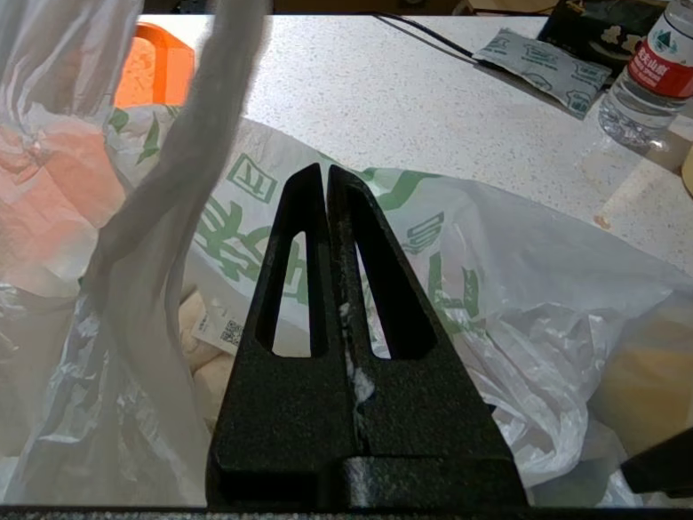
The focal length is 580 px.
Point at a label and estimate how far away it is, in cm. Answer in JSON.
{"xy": [674, 63], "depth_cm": 51.0}
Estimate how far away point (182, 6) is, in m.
1.619
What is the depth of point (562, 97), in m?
0.611
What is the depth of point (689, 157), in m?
0.540
